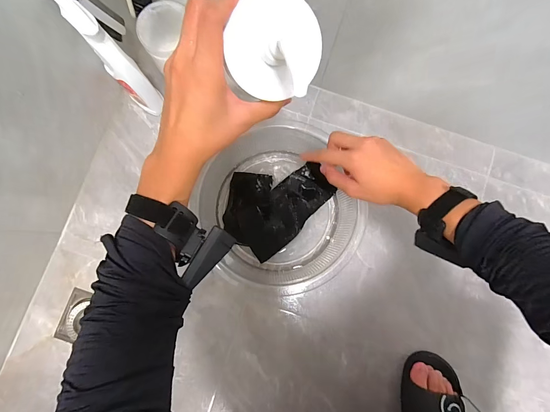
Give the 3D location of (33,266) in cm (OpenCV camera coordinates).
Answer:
(-45.6, 11.4, 56.6)

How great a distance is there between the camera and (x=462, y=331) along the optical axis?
0.60 m

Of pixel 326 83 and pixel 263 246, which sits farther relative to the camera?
pixel 326 83

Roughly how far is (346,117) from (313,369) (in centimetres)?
52.1

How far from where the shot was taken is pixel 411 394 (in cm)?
56.5

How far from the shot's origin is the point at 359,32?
1.593 ft

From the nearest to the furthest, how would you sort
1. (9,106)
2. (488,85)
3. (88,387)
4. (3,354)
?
1. (88,387)
2. (9,106)
3. (488,85)
4. (3,354)

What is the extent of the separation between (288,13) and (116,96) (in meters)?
0.49

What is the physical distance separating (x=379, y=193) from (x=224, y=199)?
33.0cm

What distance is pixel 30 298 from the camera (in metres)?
0.58

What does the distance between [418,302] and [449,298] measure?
6.1cm

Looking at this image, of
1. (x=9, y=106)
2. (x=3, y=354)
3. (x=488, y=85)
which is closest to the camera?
(x=9, y=106)

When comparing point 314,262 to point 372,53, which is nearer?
point 372,53

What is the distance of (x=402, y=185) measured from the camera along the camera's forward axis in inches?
14.25

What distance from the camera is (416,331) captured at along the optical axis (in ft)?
1.97

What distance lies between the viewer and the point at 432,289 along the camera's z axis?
0.61 metres

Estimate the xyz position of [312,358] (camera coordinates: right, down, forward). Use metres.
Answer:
(0.073, 0.297, 0.582)

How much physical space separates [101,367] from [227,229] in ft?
1.17

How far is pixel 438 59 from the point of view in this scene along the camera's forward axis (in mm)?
469

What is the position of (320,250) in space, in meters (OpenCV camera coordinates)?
(0.092, 0.090, 0.608)

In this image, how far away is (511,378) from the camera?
0.59 metres

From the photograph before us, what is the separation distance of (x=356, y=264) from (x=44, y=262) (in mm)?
617

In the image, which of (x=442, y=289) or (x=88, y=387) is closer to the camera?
(x=88, y=387)
